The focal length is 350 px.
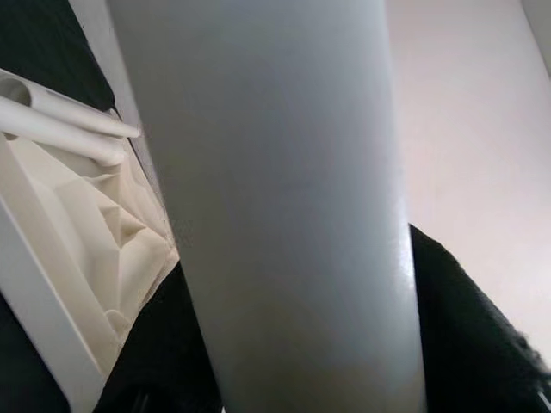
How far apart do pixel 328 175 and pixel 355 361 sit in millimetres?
30

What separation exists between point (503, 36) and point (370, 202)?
1.05 meters

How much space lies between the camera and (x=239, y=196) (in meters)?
0.05

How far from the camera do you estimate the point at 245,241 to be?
0.178 feet

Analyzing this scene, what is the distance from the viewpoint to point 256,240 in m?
0.05

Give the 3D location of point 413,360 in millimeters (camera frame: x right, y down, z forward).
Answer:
(23, 26, 59)

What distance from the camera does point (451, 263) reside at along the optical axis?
0.07 m

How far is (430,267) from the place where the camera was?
0.225ft

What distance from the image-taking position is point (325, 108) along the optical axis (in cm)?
5.1

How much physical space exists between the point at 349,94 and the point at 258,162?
1.7 centimetres

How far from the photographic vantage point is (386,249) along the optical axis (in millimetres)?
55

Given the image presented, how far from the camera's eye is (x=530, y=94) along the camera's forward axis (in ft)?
2.86

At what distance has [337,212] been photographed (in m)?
0.05

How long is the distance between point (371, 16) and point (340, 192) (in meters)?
0.03

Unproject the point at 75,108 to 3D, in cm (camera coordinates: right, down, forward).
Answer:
(-21.3, -10.2, 36.5)

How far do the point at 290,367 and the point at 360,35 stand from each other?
0.05 meters

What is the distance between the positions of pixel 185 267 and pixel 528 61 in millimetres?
1093

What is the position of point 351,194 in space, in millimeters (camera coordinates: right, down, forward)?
(11, -2, 53)
